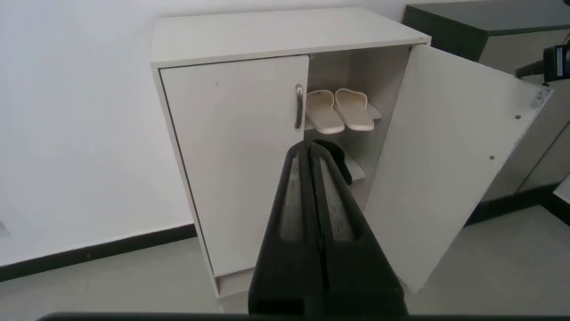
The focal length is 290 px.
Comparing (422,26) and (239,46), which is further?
(422,26)

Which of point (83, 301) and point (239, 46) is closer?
point (239, 46)

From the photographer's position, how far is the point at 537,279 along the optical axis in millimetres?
1049

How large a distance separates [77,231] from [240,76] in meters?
0.823

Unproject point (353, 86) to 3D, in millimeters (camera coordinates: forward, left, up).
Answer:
(849, -206, 230)

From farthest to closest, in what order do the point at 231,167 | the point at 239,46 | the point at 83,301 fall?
the point at 83,301
the point at 231,167
the point at 239,46

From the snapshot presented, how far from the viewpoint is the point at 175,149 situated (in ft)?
1.649

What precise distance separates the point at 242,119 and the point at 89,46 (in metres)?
0.406

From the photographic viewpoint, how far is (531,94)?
0.474 m

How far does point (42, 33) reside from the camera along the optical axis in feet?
1.932

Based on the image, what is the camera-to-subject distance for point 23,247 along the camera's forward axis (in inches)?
35.30

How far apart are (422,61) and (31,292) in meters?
1.297

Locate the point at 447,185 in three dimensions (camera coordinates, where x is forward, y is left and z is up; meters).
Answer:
(0.657, -0.376, -0.049)

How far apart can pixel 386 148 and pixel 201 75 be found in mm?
509

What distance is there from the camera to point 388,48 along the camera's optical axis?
65.3 centimetres

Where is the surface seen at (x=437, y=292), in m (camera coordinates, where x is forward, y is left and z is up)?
(0.989, -0.534, -0.443)

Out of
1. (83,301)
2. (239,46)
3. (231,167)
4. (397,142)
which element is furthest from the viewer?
(83,301)

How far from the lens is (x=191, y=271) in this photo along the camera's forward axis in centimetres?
99.7

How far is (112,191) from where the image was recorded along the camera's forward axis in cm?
86.8

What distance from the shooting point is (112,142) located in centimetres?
77.2

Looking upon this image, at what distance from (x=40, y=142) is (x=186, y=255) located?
1.835ft

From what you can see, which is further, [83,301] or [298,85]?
[83,301]

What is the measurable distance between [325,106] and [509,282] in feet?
3.178
